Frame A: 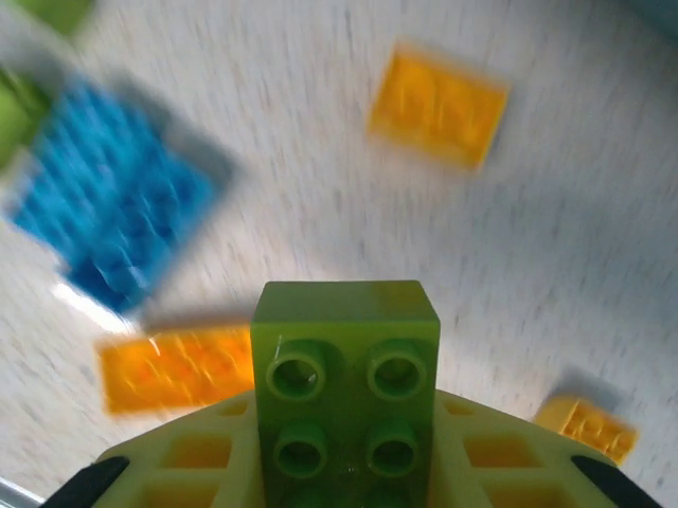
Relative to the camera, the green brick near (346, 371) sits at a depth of 7 cm.
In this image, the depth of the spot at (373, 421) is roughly 7 cm.
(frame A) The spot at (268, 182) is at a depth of 18 cm.
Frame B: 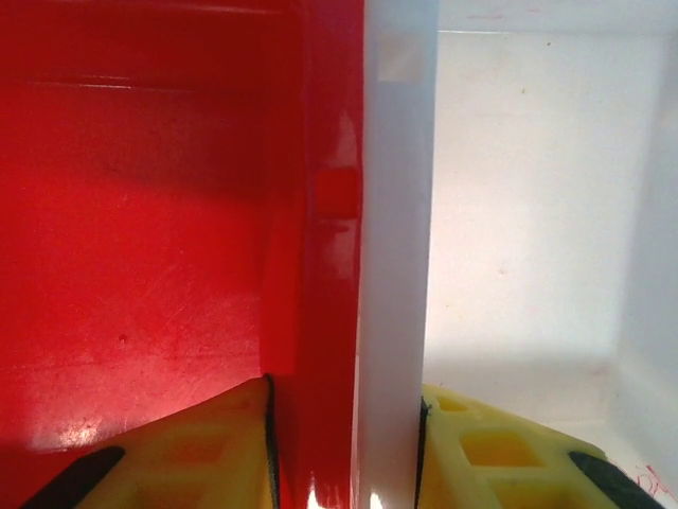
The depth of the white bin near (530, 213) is 15 cm.
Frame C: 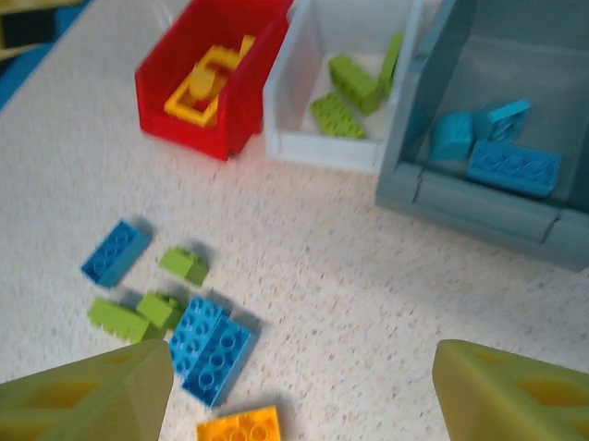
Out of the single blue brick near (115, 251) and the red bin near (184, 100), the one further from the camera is the red bin.
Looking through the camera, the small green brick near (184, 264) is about 32 cm away.
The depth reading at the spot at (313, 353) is 29 cm.
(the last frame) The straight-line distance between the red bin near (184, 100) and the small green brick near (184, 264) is 20 cm.
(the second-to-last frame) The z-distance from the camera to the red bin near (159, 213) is 13 cm.
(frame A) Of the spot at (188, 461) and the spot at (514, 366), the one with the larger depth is the spot at (514, 366).
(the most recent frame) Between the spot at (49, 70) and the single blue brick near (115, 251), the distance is 38 cm.
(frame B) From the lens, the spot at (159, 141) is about 12 cm away.
